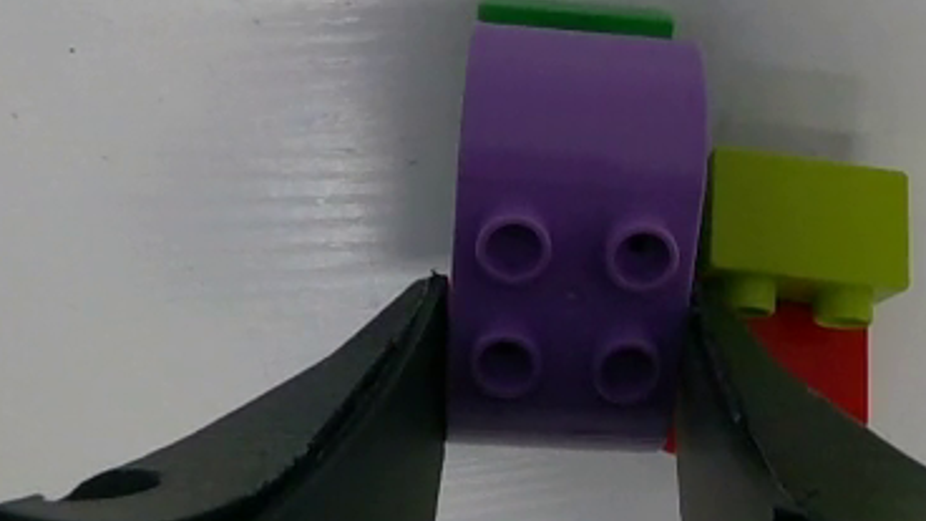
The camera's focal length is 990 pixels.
For a person facing the camera, which one is on their right, the lime brick seen at [811, 232] or the purple lego seen at [582, 182]? Answer: The purple lego
To push the lime brick seen at [811, 232] closer to the purple lego seen at [582, 182], which way in the camera image should the gripper shove it, left or right? Answer: Left
